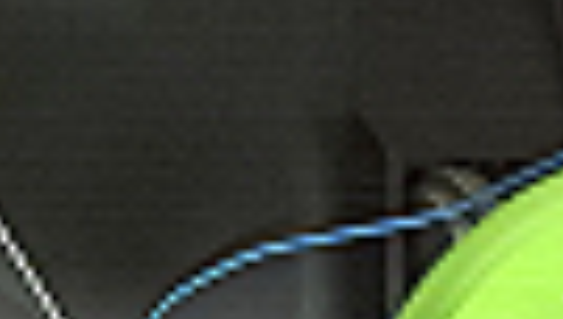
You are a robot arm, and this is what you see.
Question: How much distance lies between point column 256, row 247 and point column 63, row 88, point to point, in inches? Just the number.
Answer: 5.4

Question: For this image, determine the depth of point column 306, row 104. Give it in inches. Just the number.
Answer: 17.4

Question: Point column 365, row 155 — depth, in inches? Just the number.
Answer: 16.6

Question: Let me know the depth of point column 256, row 247. Give it in inches. Just the number.
Answer: 16.4

Question: Give me the depth of point column 382, row 180. Give it in inches. Just the number.
Answer: 16.0

Question: the camera and point column 63, row 88 less than 30 in apart? Reply YES or NO.
Answer: YES.

Question: Is point column 214, row 12 more distant from the camera than 40 in? Reply YES or NO.
Answer: NO.

Question: Please report the distance between the lens and point column 54, row 281. Give it in inches. Just the number.
Answer: 15.1

